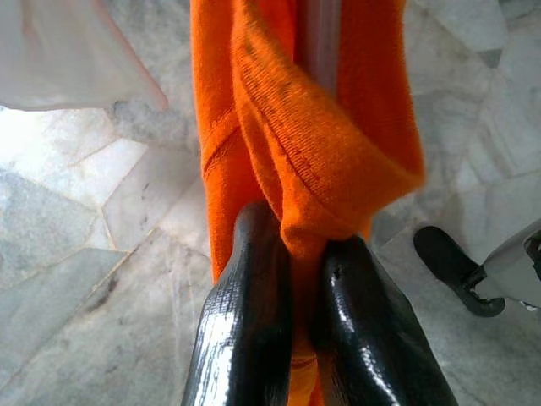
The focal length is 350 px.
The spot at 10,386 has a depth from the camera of 635 mm.
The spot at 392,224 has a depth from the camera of 662 mm.
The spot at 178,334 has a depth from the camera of 635 mm.
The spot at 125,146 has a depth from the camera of 723 mm.
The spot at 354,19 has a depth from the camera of 66 mm.
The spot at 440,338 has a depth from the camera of 608 mm.
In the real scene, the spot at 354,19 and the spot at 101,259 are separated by 721 mm, point to point.
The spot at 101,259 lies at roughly 675 mm from the camera.
